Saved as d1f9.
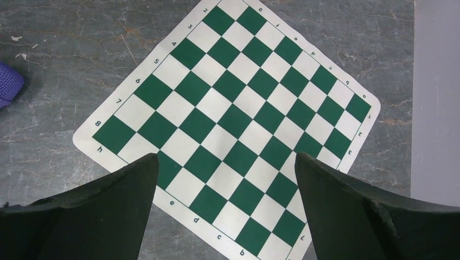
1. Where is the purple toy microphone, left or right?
left
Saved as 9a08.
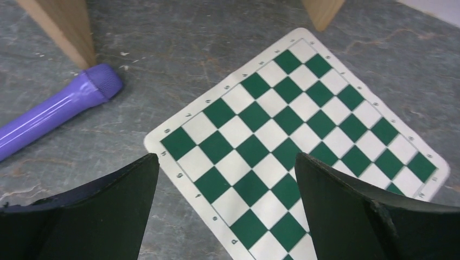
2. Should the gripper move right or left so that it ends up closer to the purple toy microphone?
left
